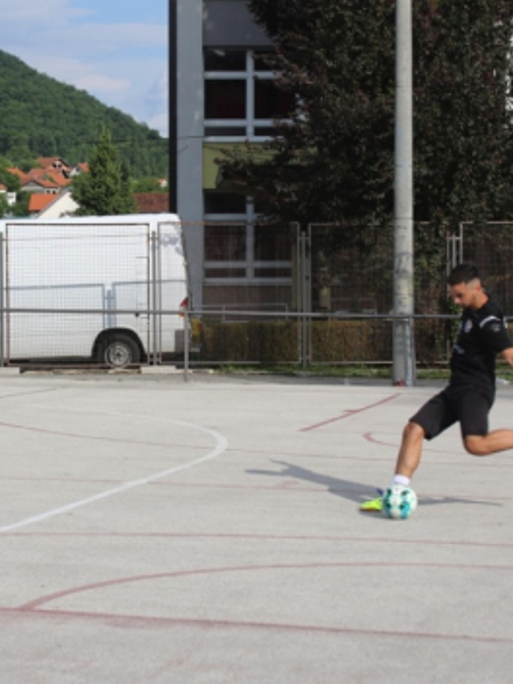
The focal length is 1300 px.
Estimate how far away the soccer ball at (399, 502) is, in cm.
835.9
